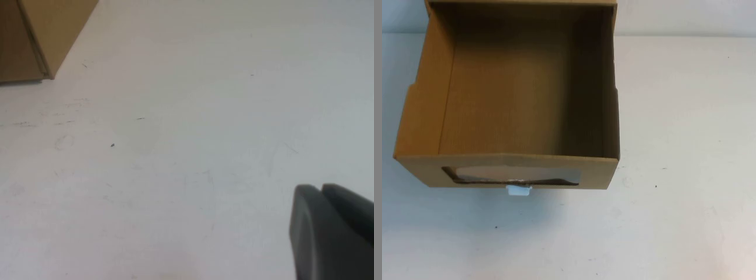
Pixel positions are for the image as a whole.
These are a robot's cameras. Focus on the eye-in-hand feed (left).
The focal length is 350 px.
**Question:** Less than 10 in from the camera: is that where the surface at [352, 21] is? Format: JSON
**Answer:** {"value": false}

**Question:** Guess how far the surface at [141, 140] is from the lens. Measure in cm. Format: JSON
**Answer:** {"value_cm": 36.3}

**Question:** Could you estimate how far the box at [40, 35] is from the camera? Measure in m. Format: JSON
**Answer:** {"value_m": 0.449}

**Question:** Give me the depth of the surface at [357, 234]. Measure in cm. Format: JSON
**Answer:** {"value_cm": 6.4}

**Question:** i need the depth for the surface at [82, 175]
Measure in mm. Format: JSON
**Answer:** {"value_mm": 332}

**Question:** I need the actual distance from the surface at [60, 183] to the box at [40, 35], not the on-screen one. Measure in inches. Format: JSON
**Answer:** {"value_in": 8.8}

